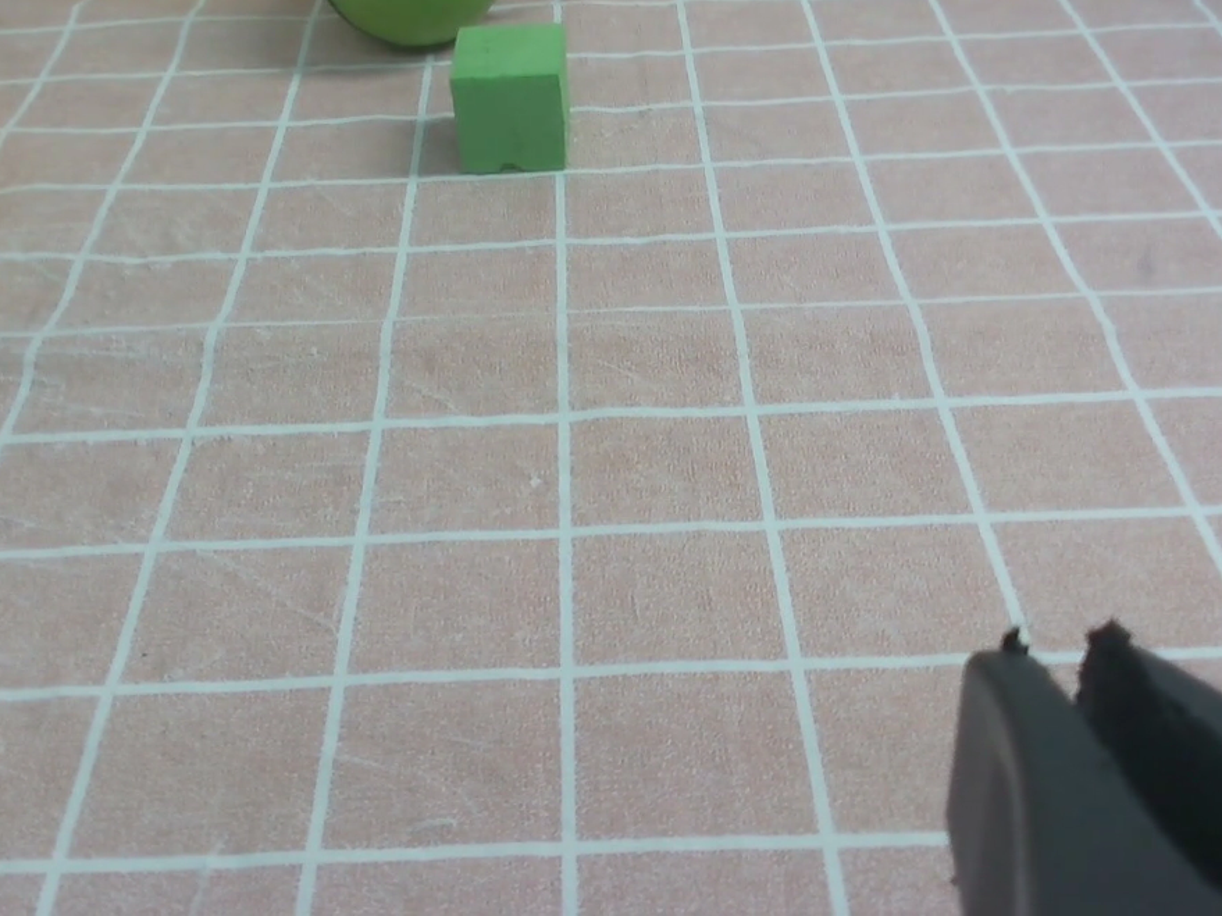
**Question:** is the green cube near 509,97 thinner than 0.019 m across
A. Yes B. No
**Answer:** B.

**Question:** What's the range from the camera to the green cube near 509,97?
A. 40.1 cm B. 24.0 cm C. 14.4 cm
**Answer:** A.

